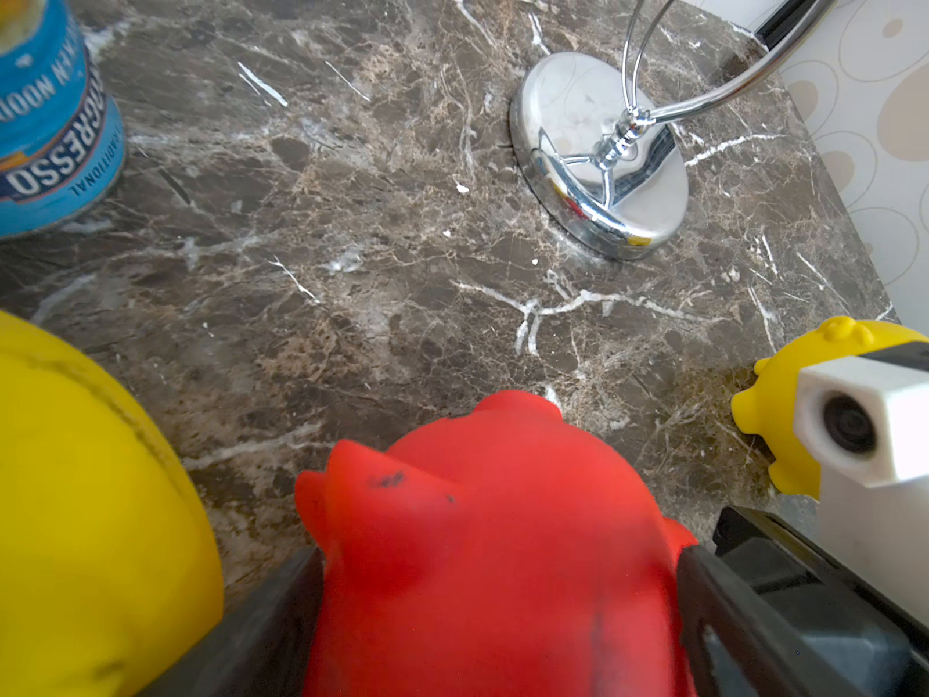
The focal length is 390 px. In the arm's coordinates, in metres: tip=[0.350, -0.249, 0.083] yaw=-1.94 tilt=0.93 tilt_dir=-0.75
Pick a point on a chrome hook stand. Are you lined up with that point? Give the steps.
Chrome hook stand: at (599, 158)
Spot straight below the gripper: (496, 568)
Gap right in the picture ≈ 0.100 m
Gap up in the picture ≈ 0.211 m
Picture right, in the arm's axes = (cos(yaw), sin(yaw)) = (cos(-1.94), sin(-1.94)) = (-0.361, -0.933)
Picture up, in the arm's axes = (-sin(yaw), cos(yaw)) = (0.933, -0.361)
Move = gap right * picture right + gap up * picture up = 0.100 * (-0.361, -0.933) + 0.211 * (0.933, -0.361) = (0.161, -0.169) m
New position = tip + move = (0.350, -0.249) + (0.161, -0.169) = (0.511, -0.418) m
Length of the move = sqrt(0.161^2 + (-0.169)^2) = 0.233 m
Lined up (within 0.02 m)? 0.233 >= 0.02, so no
